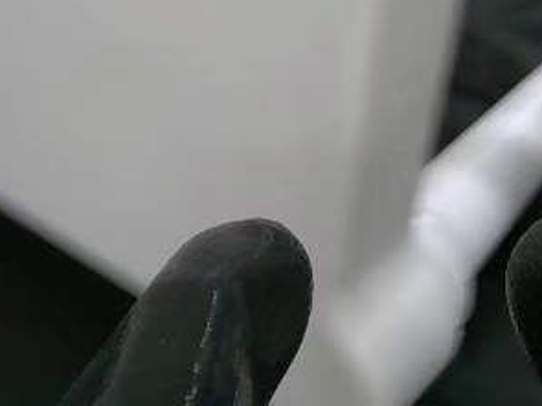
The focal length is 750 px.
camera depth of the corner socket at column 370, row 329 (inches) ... 7.3
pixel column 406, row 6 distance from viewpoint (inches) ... 5.3
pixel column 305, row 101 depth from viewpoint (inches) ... 5.8
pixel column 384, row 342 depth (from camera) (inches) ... 7.4
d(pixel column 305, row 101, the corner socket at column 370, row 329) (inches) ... 2.6
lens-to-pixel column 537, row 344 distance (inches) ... 3.6
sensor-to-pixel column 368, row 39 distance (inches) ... 5.2
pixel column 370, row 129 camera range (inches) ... 5.8
